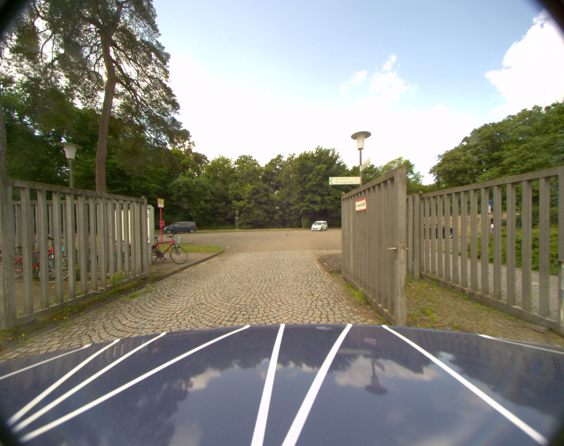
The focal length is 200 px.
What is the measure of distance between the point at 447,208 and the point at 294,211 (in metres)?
45.4

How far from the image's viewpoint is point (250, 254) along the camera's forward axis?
1125 cm

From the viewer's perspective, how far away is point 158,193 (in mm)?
40207

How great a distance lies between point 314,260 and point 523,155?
112ft

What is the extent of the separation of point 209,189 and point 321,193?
2362 centimetres

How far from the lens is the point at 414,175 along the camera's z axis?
60.4 metres

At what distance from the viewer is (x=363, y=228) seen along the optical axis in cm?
366

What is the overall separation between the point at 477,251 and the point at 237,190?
145 ft

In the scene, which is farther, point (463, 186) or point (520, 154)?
point (463, 186)

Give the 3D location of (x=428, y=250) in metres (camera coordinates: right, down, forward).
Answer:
(3.53, 0.62, 4.81)

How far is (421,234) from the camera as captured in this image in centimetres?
495

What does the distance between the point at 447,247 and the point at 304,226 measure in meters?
41.8

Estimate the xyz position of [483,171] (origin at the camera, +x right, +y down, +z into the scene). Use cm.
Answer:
(3472, -923, 3439)

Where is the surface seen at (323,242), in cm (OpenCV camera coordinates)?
(319, 140, 1565)

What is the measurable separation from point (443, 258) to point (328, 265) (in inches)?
131

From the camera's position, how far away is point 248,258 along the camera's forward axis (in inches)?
390

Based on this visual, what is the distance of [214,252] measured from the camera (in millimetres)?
10881

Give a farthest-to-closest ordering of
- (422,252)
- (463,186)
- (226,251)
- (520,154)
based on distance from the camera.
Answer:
(463,186) > (520,154) > (226,251) > (422,252)

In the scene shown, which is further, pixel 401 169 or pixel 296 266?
pixel 401 169

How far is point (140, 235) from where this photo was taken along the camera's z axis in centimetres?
526

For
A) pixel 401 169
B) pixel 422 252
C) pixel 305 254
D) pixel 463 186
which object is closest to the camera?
pixel 422 252

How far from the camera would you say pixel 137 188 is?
3174 centimetres

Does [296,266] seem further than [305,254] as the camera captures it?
No
